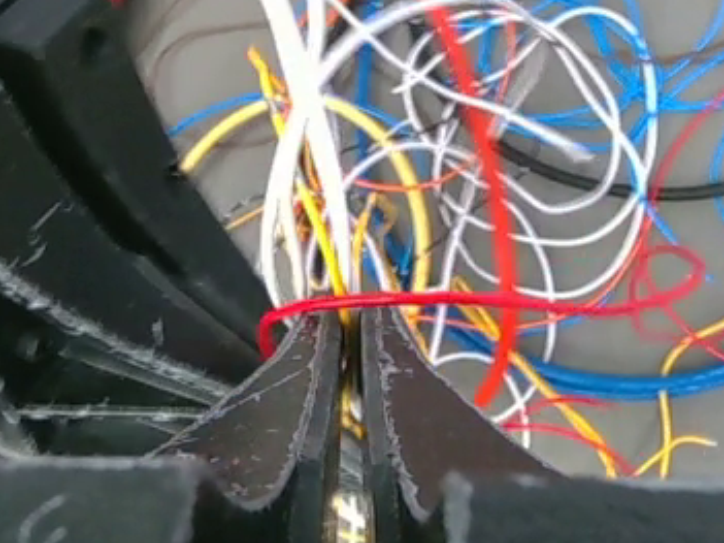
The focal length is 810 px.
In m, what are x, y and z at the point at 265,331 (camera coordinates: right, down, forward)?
(-0.020, 0.012, 0.168)

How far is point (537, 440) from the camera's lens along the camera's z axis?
1.227 feet

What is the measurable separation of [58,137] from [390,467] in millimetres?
92

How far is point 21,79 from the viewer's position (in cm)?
13.0

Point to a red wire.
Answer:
(438, 298)

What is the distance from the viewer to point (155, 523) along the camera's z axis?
3.3cm

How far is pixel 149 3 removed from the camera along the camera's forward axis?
19.03 inches

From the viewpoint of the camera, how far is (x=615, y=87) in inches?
14.95

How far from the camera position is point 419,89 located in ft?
1.36

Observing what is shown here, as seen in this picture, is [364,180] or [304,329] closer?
[304,329]

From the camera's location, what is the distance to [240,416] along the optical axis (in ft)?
0.29

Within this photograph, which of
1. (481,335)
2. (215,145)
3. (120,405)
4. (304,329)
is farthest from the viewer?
(215,145)

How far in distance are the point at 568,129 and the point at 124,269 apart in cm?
28.6

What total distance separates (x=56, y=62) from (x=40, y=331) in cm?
5.8

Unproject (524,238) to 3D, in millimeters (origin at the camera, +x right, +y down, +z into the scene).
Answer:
(77, -16, 383)

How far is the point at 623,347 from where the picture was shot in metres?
0.36

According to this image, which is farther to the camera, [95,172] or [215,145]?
[215,145]

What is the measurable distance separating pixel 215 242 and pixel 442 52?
0.28 m
